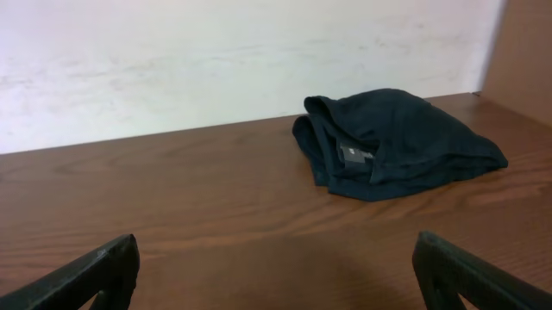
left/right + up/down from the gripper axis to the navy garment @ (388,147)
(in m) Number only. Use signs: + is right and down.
0.168, 0.092

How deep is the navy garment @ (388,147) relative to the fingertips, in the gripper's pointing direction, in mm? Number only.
308

